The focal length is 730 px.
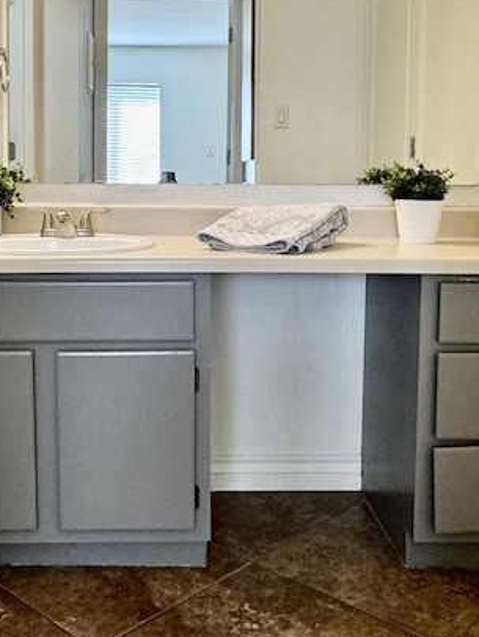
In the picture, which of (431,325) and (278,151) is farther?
(278,151)

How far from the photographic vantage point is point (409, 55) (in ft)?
7.34

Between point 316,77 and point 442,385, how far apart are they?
102 centimetres

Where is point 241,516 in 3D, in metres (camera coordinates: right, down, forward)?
(0.00, 0.59, 2.31)

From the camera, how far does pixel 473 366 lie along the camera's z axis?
1.90 metres

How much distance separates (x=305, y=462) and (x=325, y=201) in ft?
2.84

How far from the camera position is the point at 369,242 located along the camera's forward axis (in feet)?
7.24

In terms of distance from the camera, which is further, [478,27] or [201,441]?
[478,27]

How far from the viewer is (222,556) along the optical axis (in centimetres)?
206

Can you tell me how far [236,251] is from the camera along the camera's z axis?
6.15 ft

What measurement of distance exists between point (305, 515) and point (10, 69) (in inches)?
65.4

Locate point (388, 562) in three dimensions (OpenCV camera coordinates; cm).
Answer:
(39, 64, 208)

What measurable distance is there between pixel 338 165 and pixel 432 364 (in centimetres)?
74

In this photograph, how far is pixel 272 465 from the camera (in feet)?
8.18

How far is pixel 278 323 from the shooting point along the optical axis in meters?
2.42

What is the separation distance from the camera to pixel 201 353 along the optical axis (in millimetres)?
1841

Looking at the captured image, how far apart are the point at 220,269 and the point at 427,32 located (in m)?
1.10

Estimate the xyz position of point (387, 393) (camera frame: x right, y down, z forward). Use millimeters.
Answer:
(421, 206, 2190)

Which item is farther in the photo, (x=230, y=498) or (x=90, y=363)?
(x=230, y=498)

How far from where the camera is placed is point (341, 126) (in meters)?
2.28

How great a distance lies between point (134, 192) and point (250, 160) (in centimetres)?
38
